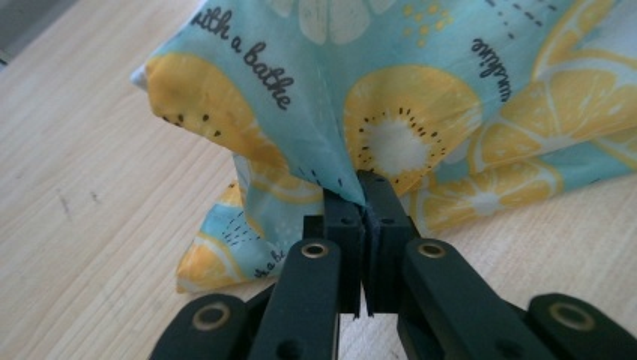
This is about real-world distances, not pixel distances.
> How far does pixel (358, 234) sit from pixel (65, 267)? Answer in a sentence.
Going straight from pixel (65, 267) to pixel (358, 234) covers 20.5cm.
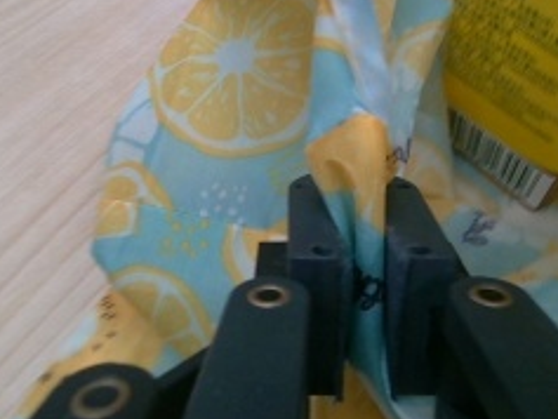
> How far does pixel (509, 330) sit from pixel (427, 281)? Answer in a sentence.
Going straight from pixel (427, 281) to pixel (509, 330) covers 1.6cm.
